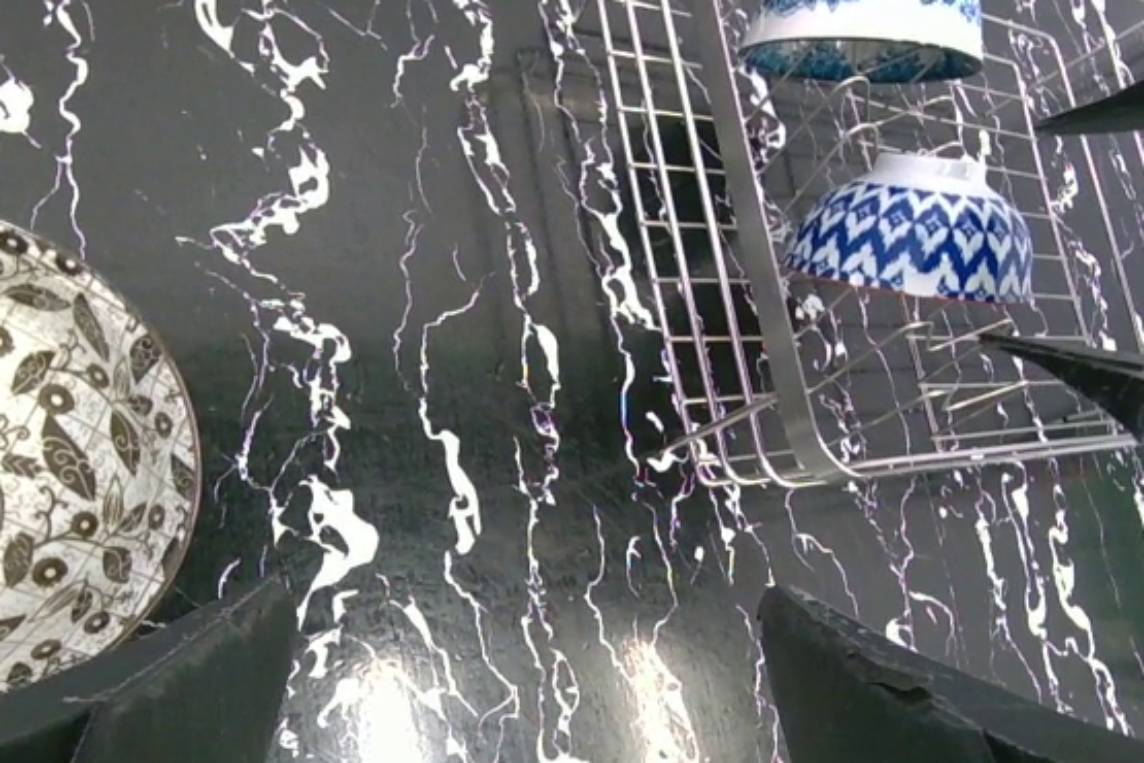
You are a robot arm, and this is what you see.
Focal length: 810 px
- What is the maximum extent of the round ceramic bowl at pixel [920, 225] (meters)?
- 0.096 meters
- Could you work out the distance between the blue-and-white bowl at pixel [893, 40] and the round ceramic bowl at pixel [920, 225] (meters)?
- 0.086 meters
